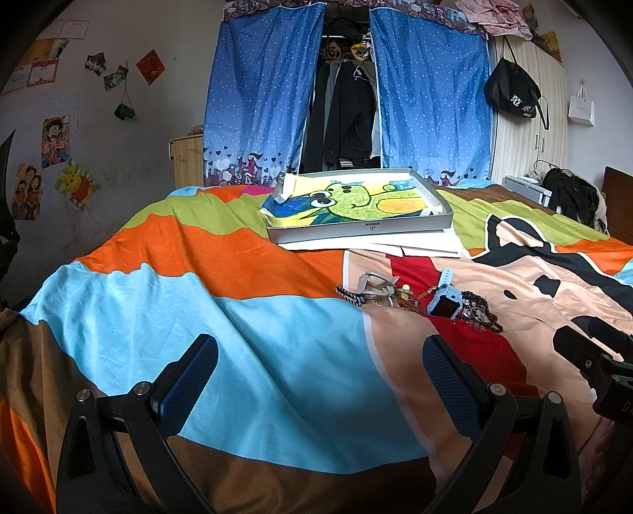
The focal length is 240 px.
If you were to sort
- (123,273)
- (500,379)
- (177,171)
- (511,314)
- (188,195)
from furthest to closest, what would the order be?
(177,171) > (188,195) > (123,273) > (511,314) > (500,379)

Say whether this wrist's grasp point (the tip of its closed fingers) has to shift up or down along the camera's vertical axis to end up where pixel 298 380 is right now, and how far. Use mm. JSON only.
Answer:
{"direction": "down", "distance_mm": 70}

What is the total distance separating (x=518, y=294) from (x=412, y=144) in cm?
103.3

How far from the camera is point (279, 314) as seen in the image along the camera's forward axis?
0.876ft

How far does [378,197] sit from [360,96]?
0.923 meters

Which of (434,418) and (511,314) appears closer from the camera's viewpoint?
(434,418)

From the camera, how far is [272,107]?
1.052 m

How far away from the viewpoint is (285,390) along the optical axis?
19.5 cm

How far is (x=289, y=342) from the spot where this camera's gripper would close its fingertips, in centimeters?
12.5

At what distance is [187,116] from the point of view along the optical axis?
201.6 centimetres

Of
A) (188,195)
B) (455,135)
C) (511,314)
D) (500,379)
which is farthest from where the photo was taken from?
(455,135)

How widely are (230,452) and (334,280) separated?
28.4 cm

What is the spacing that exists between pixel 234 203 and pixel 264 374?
1.726ft

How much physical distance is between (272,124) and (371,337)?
121.8 centimetres

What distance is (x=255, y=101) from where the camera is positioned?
3.452ft

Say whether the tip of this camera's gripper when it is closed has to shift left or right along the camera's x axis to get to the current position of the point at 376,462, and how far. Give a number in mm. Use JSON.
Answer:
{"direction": "right", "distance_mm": 43}

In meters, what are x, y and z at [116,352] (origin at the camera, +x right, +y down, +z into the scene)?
(-0.213, 0.091, 0.179)

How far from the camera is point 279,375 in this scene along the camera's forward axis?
20.8cm

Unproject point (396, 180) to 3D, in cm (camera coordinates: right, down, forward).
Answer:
(20.4, -22.3, 58.2)

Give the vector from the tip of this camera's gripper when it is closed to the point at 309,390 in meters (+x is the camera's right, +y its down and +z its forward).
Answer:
(-0.007, 0.075, 0.065)

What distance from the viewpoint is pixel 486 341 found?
234 mm

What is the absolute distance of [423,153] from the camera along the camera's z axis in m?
1.090

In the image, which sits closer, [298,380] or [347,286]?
[298,380]

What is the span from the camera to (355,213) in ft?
1.575

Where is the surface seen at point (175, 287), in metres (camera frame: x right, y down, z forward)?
(-0.182, 0.027, 0.272)

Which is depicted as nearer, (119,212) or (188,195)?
(188,195)

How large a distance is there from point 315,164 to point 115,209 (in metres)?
1.746
